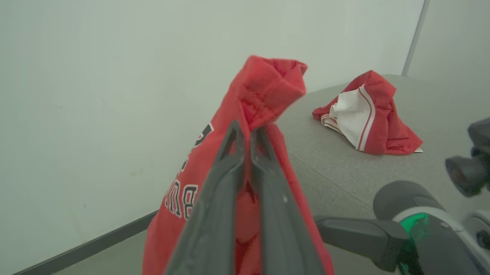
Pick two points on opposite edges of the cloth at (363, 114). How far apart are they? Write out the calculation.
Real size ≈ 17.7 cm
Endpoints: (344, 89), (393, 154)
Size in the image = √((393 − 344)² + (154 − 89)²) = 81 px
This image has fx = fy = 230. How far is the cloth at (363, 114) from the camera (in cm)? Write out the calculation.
Distance from the camera = focal length × real size / size in the image = 230 × 17.7 / 81 = 50.3 cm
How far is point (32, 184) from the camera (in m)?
0.45
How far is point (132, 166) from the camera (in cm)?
58.1
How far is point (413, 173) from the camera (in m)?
0.44
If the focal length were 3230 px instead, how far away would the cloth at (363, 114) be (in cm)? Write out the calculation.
Distance from the camera = focal length × real size / size in the image = 3230 × 17.7 / 81 = 705.8 cm
